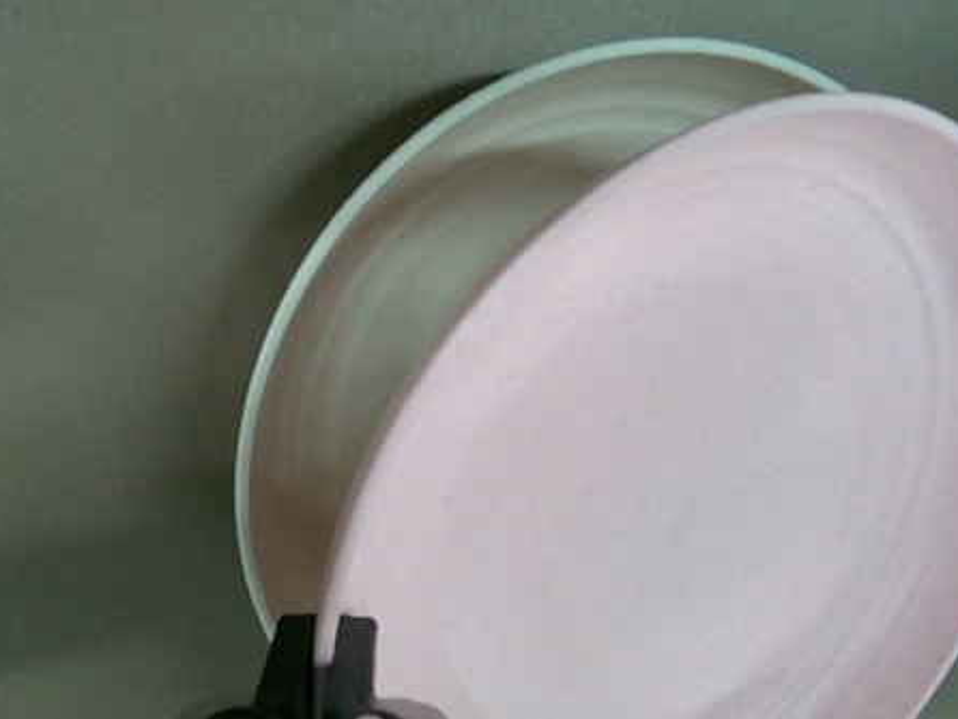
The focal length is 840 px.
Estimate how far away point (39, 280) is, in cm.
17.9
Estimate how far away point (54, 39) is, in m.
0.166
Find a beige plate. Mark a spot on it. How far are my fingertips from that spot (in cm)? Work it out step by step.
Where the fingertips would meet: at (323, 699), depth ≈ 16.4 cm
Beige plate: at (370, 355), depth ≈ 19.1 cm
Ahead = object depth - fingertip depth = 19.1 - 16.4 = 2.7 cm
Right of the fingertips ≈ 0.9 cm
Down from the fingertips ≈ -6.9 cm
Distance = sqrt(ahead^2 + right^2 + down^2) = sqrt(2.7^2 + 0.9^2 + (-6.9)^2) = 7.5 cm
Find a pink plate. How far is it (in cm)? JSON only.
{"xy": [714, 483], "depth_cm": 18.7}
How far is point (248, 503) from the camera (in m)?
0.195
